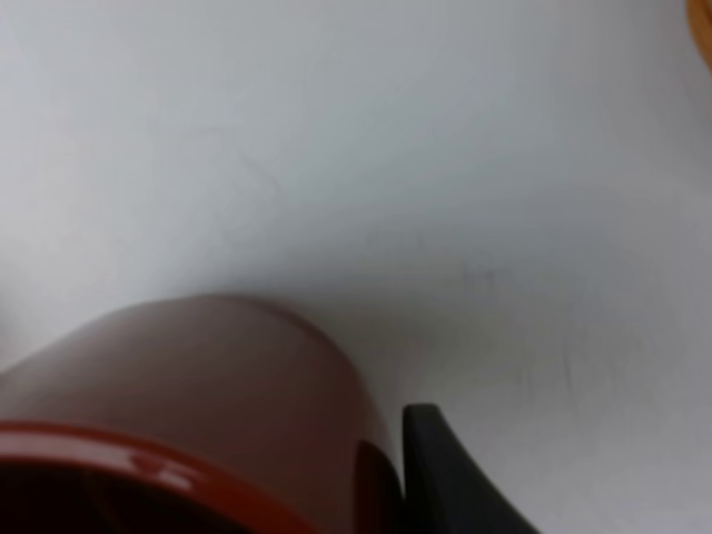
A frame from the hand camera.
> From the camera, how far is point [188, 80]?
6.1 inches
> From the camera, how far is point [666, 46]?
5.9 inches
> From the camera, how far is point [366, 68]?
6.0 inches
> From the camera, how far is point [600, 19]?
5.9 inches
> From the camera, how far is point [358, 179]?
6.1 inches
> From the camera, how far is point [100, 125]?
6.1 inches
